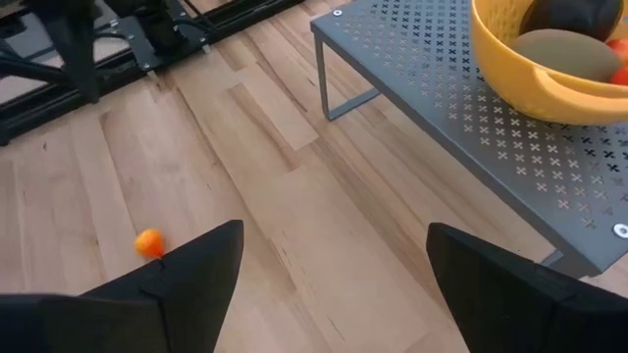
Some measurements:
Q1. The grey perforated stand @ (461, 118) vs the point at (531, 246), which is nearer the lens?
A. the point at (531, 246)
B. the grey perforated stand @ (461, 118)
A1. B

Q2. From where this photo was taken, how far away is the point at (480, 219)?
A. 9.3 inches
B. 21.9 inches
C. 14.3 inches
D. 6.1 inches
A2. C

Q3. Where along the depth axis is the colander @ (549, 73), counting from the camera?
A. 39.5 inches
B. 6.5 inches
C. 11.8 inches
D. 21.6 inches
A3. B

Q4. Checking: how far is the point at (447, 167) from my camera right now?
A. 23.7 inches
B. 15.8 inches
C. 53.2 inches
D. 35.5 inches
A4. B

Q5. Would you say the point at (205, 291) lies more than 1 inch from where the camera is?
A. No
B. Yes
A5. B

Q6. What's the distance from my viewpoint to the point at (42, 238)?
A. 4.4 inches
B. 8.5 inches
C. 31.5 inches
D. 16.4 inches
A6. D

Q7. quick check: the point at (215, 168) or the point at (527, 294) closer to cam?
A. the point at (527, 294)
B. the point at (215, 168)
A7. A

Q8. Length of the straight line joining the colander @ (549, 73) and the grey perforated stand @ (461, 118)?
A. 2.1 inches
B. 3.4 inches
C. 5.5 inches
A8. B

